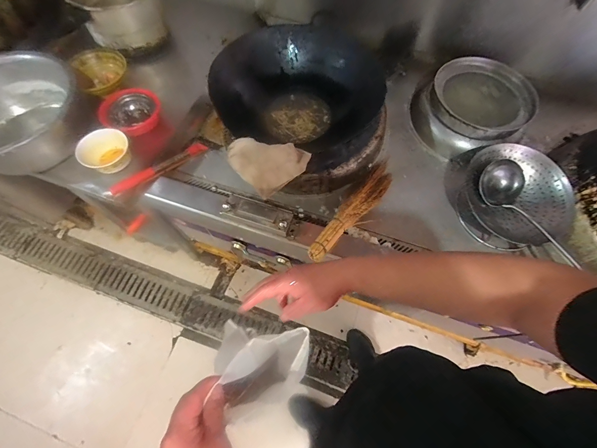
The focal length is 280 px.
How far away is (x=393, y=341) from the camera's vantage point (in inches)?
53.40

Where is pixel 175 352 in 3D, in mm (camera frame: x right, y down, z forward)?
(-602, 628, 1381)

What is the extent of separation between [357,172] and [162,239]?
107.9 centimetres

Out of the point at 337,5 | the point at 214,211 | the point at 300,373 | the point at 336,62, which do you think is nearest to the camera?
the point at 214,211

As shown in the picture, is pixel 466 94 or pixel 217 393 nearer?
pixel 217 393

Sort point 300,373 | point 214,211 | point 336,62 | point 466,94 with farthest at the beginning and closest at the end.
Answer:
point 300,373 → point 466,94 → point 336,62 → point 214,211

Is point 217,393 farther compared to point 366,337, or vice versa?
point 366,337

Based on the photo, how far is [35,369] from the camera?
132.7 cm

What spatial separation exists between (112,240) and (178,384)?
929mm

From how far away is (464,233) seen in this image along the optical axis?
2.712 feet

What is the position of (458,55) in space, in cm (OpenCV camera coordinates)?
(58.6, -61.9, 103.6)

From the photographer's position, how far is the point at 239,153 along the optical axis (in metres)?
0.637

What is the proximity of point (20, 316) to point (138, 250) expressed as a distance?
596 mm

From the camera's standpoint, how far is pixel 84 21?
2.935 feet

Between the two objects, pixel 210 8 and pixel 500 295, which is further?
pixel 210 8

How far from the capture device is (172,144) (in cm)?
85.3

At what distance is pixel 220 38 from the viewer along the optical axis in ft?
3.478

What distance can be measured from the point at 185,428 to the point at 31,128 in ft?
3.597

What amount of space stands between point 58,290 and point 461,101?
6.773 ft

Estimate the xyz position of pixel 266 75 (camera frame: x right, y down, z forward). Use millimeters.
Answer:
(-99, -460, 873)

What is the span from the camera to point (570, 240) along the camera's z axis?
74.7 centimetres

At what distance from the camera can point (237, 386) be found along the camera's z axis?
556 millimetres

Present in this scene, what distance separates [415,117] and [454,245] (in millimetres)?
463
